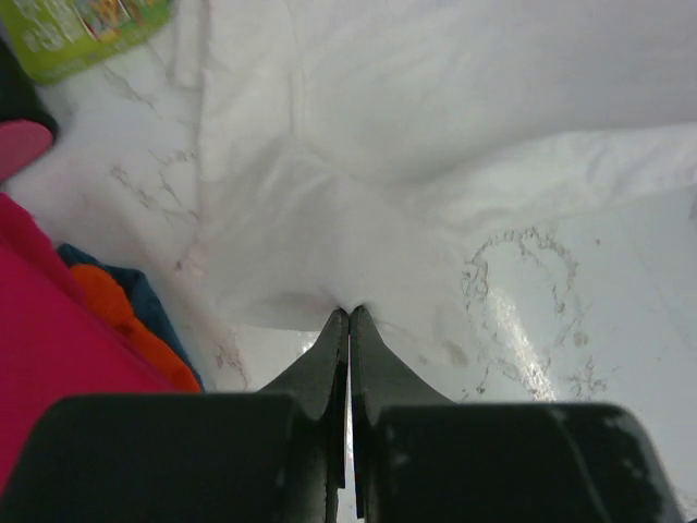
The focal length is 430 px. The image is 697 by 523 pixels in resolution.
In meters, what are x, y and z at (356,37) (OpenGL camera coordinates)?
(0.002, 0.206, -0.387)

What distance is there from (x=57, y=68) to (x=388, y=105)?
0.968 ft

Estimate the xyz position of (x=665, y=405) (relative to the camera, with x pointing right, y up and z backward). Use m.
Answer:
(0.260, -0.119, -0.352)

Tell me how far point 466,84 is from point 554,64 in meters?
0.08

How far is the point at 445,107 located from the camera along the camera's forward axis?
0.38 m

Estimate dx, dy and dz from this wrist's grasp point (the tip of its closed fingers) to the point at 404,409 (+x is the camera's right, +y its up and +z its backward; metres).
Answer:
(0.006, 0.007, 0.116)

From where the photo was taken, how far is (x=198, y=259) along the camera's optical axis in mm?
375

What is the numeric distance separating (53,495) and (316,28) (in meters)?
0.43

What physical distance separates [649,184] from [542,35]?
0.16 meters

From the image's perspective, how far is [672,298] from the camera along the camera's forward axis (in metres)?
0.36

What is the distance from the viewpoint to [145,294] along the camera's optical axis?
35.4 cm

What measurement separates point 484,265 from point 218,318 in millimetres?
234

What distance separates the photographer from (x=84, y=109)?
0.39m

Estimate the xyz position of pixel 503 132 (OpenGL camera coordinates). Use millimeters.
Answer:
(131, 115, -375)

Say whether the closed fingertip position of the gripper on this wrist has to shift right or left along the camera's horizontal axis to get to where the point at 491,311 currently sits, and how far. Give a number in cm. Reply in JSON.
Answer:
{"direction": "right", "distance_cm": 11.8}

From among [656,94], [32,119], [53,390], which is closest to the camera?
[53,390]

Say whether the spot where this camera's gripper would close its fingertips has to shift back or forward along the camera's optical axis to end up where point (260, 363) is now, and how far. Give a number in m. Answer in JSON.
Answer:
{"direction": "forward", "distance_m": 0.216}

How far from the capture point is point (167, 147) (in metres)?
0.38

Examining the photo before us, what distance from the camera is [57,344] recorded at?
26.0cm

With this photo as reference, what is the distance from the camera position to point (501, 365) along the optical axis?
35.9cm

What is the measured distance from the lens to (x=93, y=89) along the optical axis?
39.0cm

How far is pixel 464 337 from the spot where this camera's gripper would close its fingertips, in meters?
0.23

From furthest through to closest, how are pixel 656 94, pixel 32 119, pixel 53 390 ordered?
pixel 656 94 > pixel 32 119 > pixel 53 390

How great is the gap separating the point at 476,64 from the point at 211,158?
0.816 feet

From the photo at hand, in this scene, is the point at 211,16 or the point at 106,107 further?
the point at 106,107

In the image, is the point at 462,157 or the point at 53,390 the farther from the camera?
the point at 462,157

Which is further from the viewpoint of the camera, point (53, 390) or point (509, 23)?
point (509, 23)
